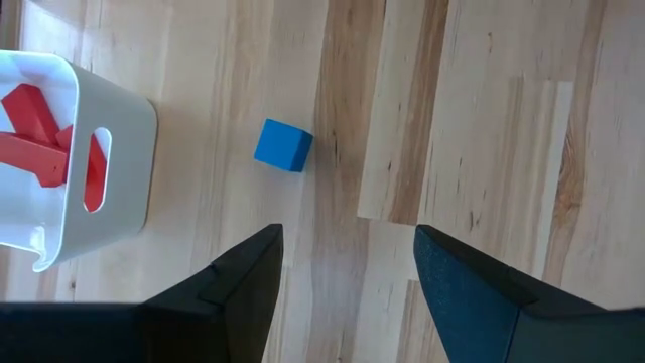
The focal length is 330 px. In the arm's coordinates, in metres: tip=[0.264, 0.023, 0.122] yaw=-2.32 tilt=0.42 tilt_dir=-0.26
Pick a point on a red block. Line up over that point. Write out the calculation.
Red block: pixel (27, 154)
Where the gripper would land: (377, 213)
Gap right in the picture: about -0.281 m
Gap up in the picture: about 0.048 m
Picture right, in the arm's axes = (cos(yaw), sin(yaw)) = (cos(-2.32), sin(-2.32)) = (-0.681, -0.732)
Picture up, in the arm's axes = (-sin(yaw), cos(yaw)) = (0.732, -0.681)
Move = gap right * picture right + gap up * picture up = -0.281 * (-0.681, -0.732) + 0.048 * (0.732, -0.681) = (0.226, 0.173) m
Target = tip + move = (0.264, 0.023) + (0.226, 0.173) = (0.490, 0.196) m
Length of the move = sqrt(0.226^2 + 0.173^2) = 0.285 m
Lined up before the move (within 0.02 m)? 0.285 >= 0.02, so no
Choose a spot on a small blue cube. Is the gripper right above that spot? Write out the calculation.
Small blue cube: pixel (285, 141)
Where the gripper would land: (377, 213)
Gap right in the picture: about -0.060 m
Gap up in the picture: about 0.052 m
Picture right, in the arm's axes = (cos(yaw), sin(yaw)) = (cos(-2.32), sin(-2.32)) = (-0.681, -0.732)
Picture up, in the arm's axes = (-sin(yaw), cos(yaw)) = (0.732, -0.681)
Move = gap right * picture right + gap up * picture up = -0.060 * (-0.681, -0.732) + 0.052 * (0.732, -0.681) = (0.079, 0.009) m
Target = tip + move = (0.264, 0.023) + (0.079, 0.009) = (0.343, 0.032) m
Length of the move = sqrt(0.079^2 + 0.009^2) = 0.080 m
Lined up (within 0.02 m)? 0.080 >= 0.02, so no
